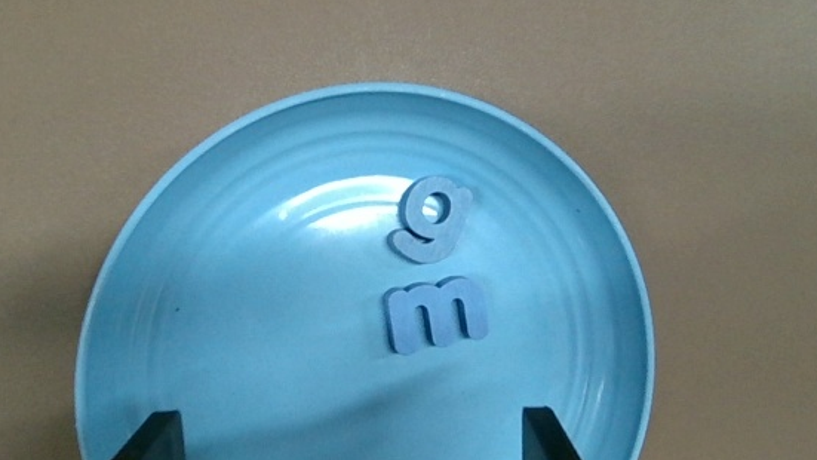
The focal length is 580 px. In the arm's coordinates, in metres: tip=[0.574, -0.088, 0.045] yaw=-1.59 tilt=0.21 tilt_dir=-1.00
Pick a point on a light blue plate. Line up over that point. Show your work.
Light blue plate: pixel (337, 445)
Going straight down, the gripper lands at: (339, 372)
Offset right in the picture ≈ -0.001 m
Offset up in the picture ≈ -0.027 m
Picture right, in the arm's axes = (cos(yaw), sin(yaw)) = (cos(-1.59), sin(-1.59)) = (-0.019, -1.000)
Picture up, in the arm's axes = (-sin(yaw), cos(yaw)) = (1.000, -0.019)
Move = offset right × picture right + offset up × picture up = -0.001 × (-0.019, -1.000) + (-0.027) × (1.000, -0.019) = (-0.027, 0.002) m
Target = tip + move = (0.574, -0.088) + (-0.027, 0.002) = (0.547, -0.086) m
Distance to move = √((-0.027)² + 0.002²) = 0.027 m
Lined up to begin with (within 0.02 m)? 0.027 ≥ 0.02, so no
